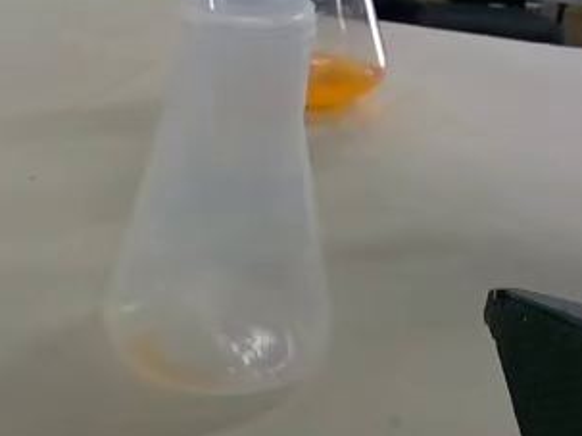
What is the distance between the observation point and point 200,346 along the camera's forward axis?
0.892ft

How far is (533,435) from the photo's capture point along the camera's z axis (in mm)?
96

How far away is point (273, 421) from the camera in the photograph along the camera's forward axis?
26.5 centimetres

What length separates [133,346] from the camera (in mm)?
283

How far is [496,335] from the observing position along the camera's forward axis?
0.107m

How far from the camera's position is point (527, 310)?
9.8 centimetres
